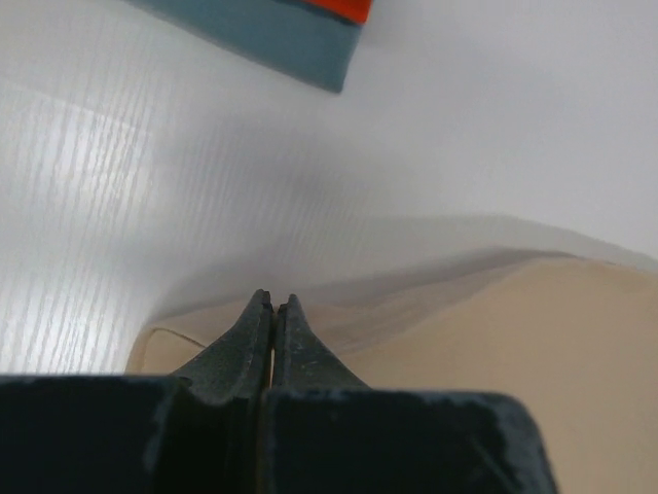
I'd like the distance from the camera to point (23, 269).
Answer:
7.6 in
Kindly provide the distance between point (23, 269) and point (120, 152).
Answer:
2.7 in
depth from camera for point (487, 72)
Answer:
9.8 in
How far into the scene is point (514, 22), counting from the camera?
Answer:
9.8 in
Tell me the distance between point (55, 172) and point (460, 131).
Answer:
8.1 in
